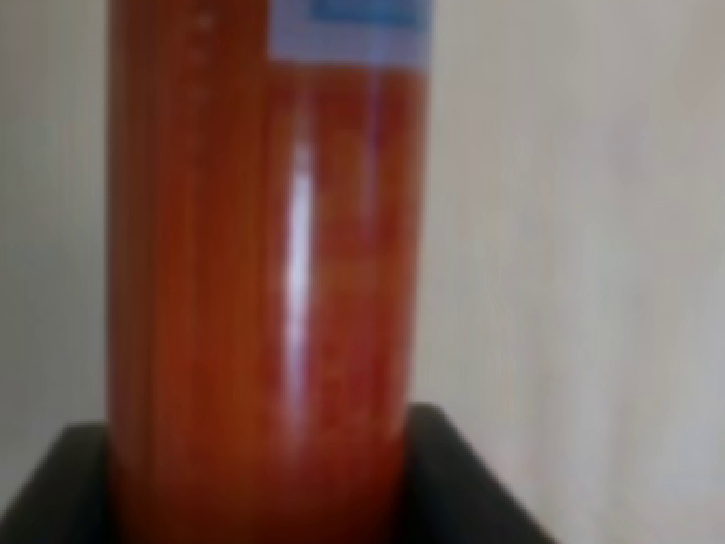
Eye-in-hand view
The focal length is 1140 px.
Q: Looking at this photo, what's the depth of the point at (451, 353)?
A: 19.6 cm
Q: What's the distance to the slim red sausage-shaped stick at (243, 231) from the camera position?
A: 9.0 cm
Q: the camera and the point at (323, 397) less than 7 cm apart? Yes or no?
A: no
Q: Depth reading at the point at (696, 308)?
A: 20.0 cm
